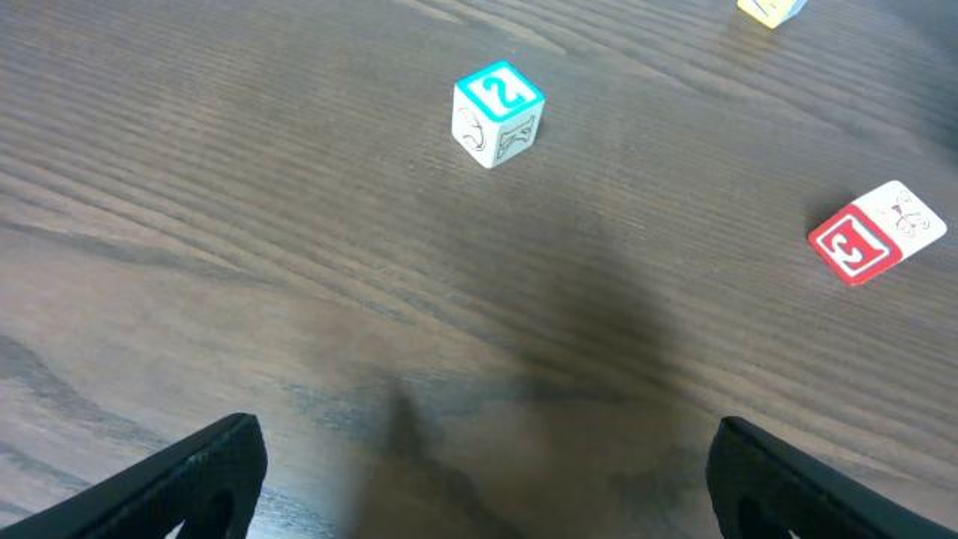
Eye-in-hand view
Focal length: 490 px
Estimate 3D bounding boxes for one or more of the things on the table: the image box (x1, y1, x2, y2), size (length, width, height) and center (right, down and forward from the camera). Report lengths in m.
- white blue block: [452, 60, 545, 168], [0.032, 0.032, 0.031], [0.007, -0.066, 0.221] m

